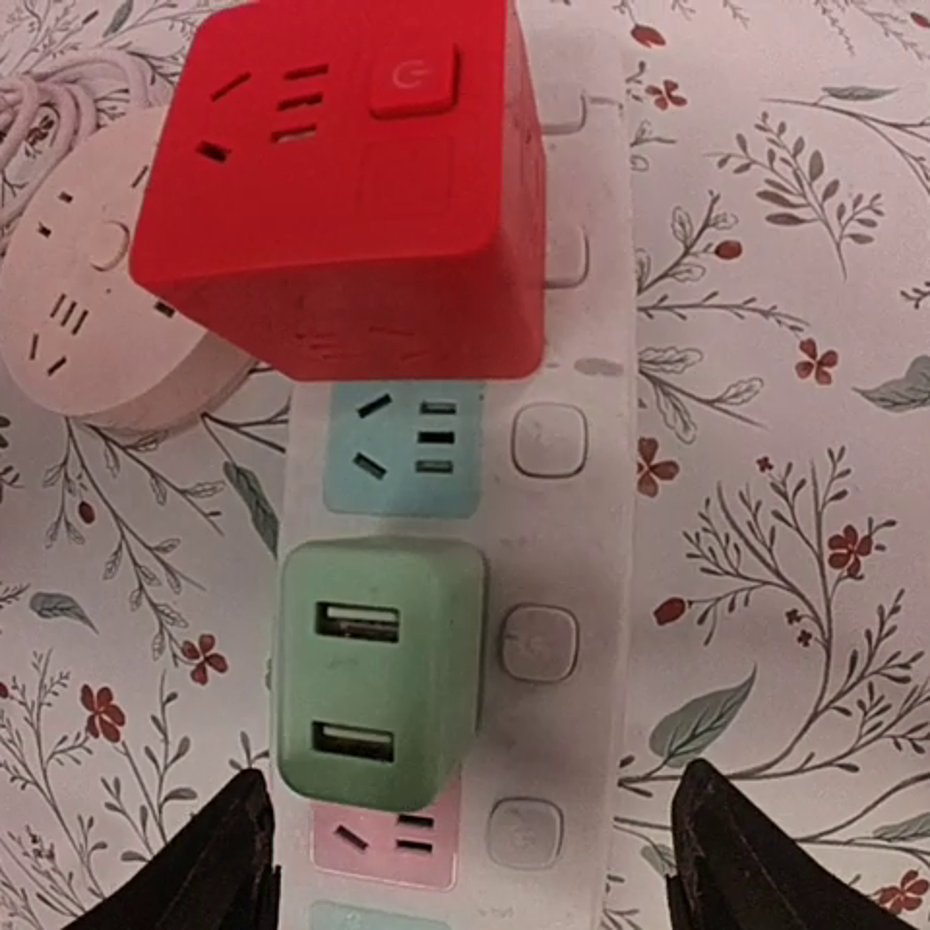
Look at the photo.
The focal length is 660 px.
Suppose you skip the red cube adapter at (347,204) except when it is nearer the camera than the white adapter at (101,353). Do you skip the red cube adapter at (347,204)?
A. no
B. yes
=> A
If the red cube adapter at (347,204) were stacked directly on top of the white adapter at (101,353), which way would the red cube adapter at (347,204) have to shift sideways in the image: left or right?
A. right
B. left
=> B
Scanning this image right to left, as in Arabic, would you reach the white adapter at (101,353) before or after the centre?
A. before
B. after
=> B
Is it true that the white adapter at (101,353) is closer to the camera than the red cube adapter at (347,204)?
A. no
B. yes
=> A
